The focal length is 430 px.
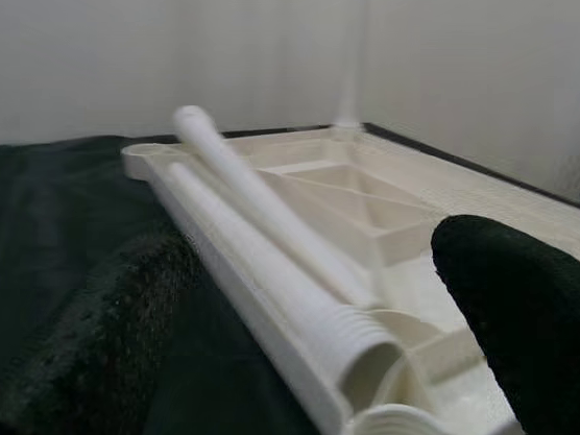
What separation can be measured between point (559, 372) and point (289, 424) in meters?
0.186

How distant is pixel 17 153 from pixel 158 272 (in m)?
0.646

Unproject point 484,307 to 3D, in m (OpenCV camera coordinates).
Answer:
(0.039, 0.018, 0.084)

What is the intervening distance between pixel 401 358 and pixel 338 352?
0.033m

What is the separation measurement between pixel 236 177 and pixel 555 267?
14.60 inches

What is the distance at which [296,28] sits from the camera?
780 mm

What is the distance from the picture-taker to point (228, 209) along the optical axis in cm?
39.1

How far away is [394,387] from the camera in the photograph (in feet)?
0.684

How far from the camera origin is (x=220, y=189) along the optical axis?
1.403 ft

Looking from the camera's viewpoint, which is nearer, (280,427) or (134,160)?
(280,427)

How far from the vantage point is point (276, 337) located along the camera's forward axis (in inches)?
10.45

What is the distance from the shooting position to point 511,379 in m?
0.076

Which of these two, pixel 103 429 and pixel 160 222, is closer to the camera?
pixel 103 429

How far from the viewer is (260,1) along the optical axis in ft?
2.408

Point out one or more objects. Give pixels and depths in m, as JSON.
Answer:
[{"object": "loose white threaded leg", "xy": [298, 300], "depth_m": 0.273}]

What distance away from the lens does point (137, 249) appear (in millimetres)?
84

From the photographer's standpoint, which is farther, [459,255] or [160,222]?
[160,222]

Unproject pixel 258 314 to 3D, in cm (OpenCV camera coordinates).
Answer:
(-2.1, 6.5, 28.7)
